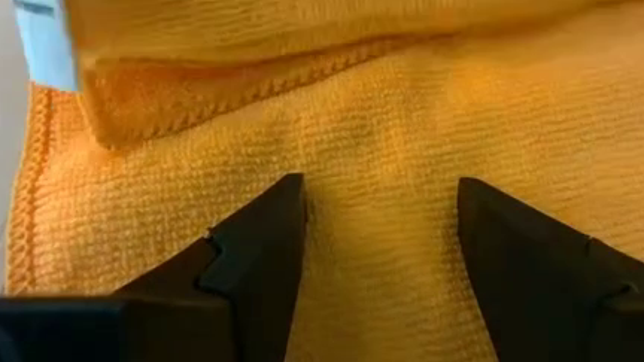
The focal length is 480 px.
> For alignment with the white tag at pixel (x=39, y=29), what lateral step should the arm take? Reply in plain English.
70 mm left, roughly.
